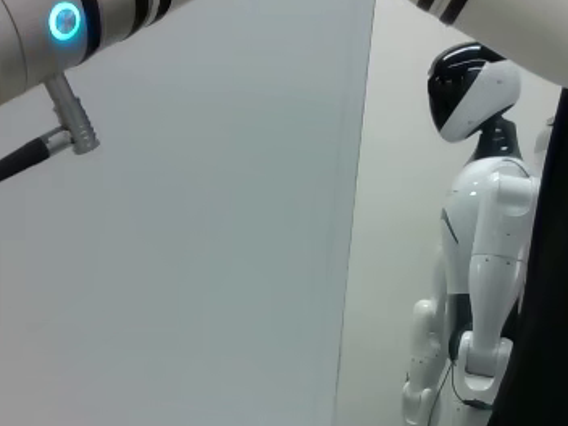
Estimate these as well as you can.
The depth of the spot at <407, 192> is two hundred sixty centimetres.
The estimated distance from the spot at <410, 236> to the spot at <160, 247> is one hundred eighty-three centimetres.
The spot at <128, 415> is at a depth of eighty-two centimetres.
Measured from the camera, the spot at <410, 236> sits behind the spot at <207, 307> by one hundred seventy-eight centimetres.
